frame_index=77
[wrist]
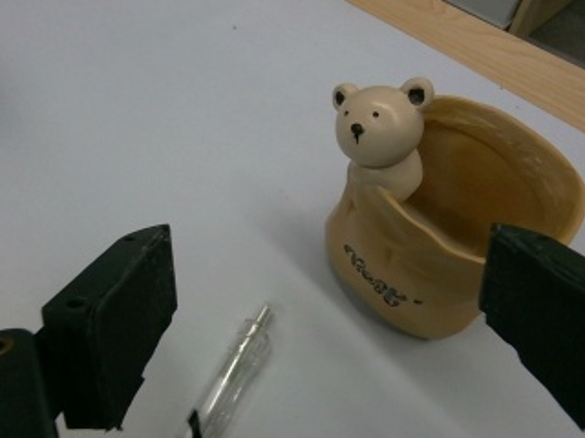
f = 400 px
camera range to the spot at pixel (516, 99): 26.6cm
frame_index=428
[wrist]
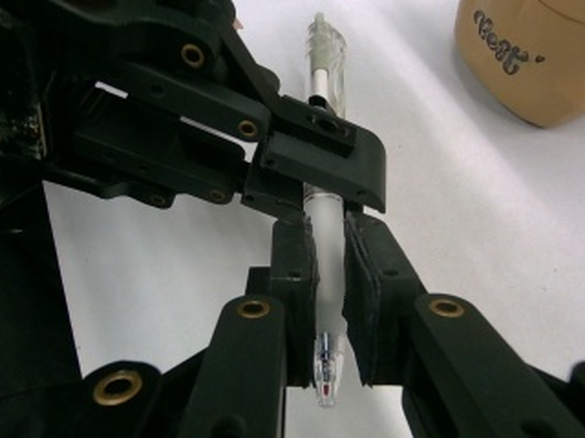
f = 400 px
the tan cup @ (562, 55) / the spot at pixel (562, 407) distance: 14.1cm
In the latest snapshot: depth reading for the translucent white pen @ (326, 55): 13.1cm
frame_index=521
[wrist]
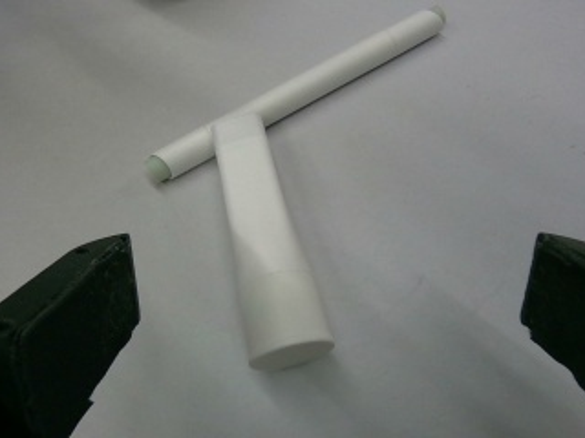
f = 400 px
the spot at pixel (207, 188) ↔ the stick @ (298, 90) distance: 5.6cm
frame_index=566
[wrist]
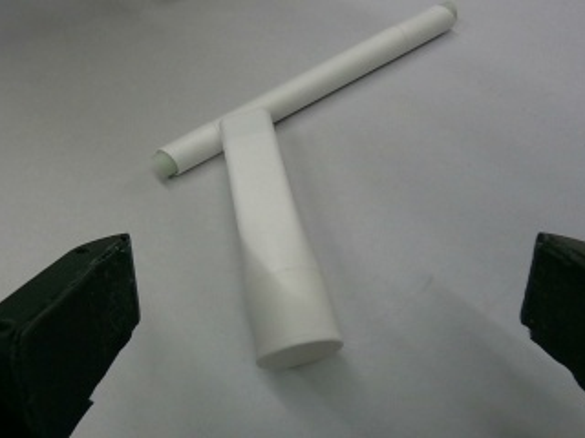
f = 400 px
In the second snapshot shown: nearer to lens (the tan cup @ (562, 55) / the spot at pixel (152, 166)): the spot at pixel (152, 166)
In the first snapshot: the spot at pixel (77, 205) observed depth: 22.4cm
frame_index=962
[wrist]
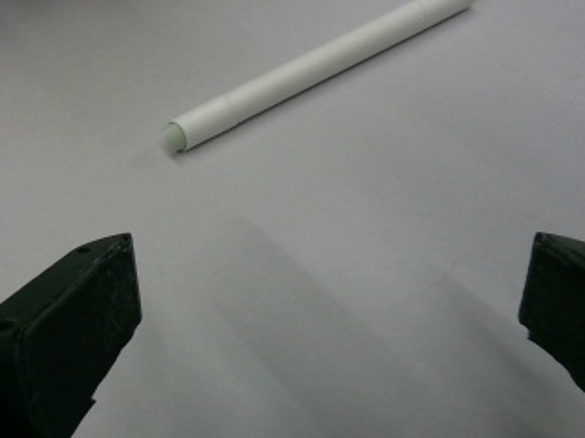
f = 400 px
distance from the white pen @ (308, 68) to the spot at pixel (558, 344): 12.2cm
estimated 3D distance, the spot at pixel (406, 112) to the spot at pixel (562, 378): 9.9cm
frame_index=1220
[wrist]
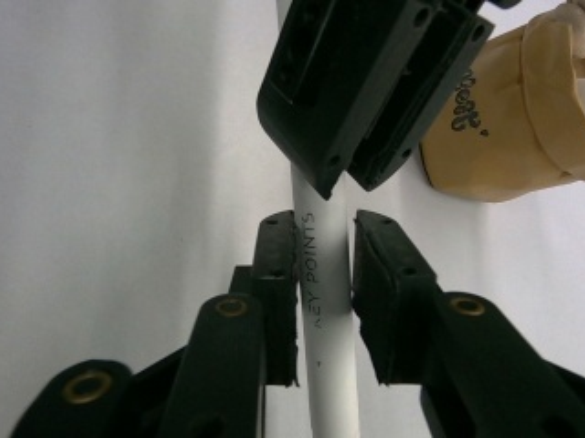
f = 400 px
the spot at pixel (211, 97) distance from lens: 15.3cm
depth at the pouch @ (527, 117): 16.4cm
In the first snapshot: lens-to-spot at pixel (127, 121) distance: 26.2cm
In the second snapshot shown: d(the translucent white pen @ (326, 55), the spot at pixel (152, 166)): 6.7cm
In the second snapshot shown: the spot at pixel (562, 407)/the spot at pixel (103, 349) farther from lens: the spot at pixel (103, 349)
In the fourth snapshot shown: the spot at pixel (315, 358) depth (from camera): 11.4cm
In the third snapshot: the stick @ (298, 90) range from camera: 16.5cm
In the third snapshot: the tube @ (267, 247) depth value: 11.8cm
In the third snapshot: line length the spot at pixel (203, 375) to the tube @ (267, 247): 4.5cm
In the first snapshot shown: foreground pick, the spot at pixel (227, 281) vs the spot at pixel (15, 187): the spot at pixel (227, 281)
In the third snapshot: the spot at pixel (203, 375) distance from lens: 12.4cm
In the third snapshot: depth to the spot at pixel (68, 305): 6.7cm
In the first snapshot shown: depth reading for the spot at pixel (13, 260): 20.5cm
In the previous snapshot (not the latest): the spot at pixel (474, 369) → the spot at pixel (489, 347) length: 0.8cm
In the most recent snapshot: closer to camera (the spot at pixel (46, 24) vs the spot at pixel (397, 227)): the spot at pixel (397, 227)
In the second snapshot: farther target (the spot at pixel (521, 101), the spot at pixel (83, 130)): the spot at pixel (521, 101)
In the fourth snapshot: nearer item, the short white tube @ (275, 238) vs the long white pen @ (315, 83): the short white tube
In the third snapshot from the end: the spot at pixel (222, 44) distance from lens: 19.8cm
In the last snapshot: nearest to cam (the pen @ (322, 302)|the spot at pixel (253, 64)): the pen @ (322, 302)
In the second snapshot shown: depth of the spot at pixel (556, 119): 17.1cm
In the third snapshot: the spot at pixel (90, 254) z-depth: 7.9cm
